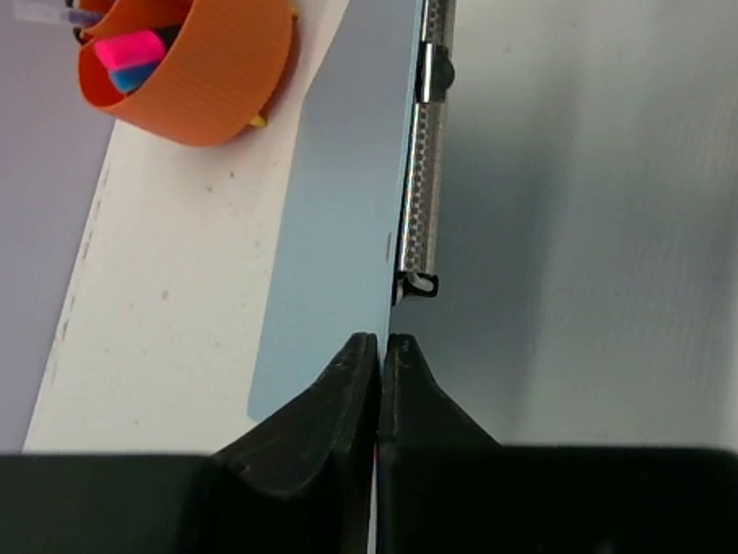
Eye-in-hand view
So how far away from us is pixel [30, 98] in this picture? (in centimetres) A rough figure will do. Roughly 58 cm.
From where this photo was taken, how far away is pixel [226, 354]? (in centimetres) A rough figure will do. Roughly 44 cm.
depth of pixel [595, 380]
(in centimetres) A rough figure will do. Roughly 28 cm.
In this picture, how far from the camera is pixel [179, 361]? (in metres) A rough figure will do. Roughly 0.47 m.
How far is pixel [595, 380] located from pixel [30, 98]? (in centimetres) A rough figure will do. Roughly 54 cm.
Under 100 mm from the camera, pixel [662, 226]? Nope.
